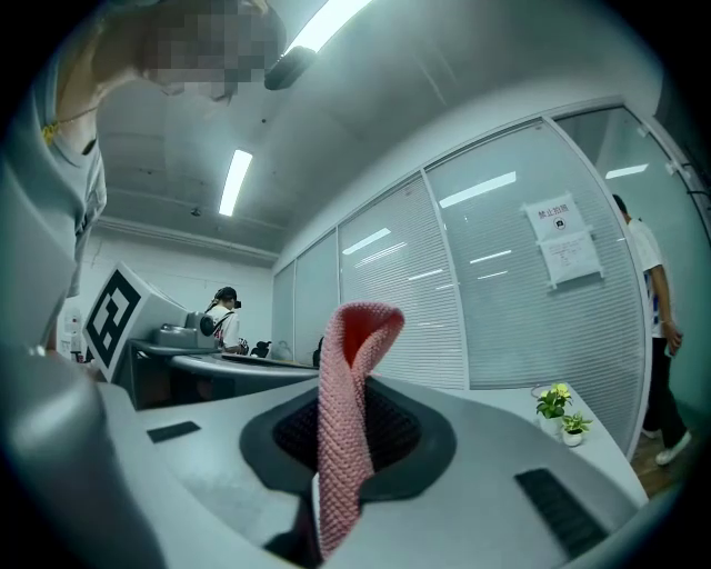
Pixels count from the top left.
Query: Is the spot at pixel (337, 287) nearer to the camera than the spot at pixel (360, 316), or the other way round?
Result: The spot at pixel (360, 316).
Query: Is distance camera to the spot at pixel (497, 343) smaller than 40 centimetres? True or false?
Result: False.
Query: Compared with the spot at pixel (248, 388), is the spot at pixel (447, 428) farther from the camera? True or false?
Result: False.
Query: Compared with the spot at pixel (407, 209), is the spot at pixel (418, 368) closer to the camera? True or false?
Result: True.
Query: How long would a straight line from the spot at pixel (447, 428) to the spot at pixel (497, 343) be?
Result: 100.5 centimetres.
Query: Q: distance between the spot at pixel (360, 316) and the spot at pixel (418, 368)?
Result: 110.0 centimetres.
